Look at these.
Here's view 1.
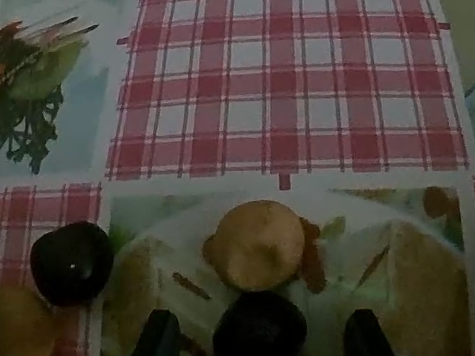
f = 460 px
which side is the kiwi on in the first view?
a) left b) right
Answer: a)
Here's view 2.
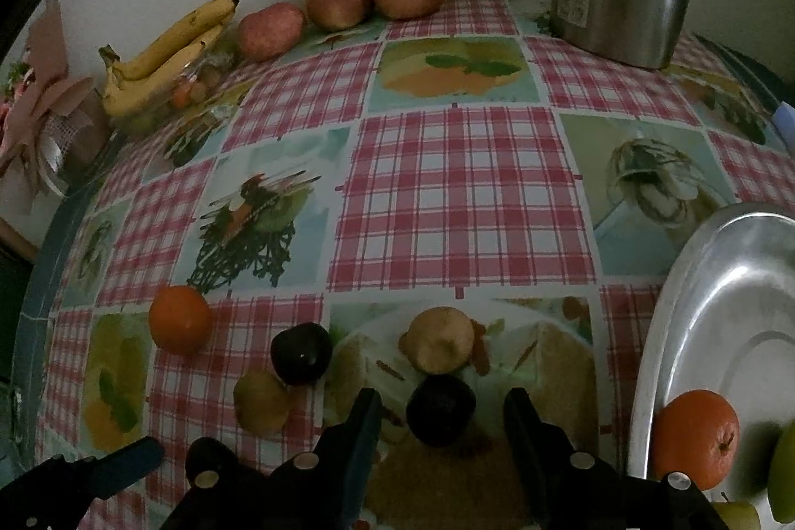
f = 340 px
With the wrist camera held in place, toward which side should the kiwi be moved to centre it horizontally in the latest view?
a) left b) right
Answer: b)
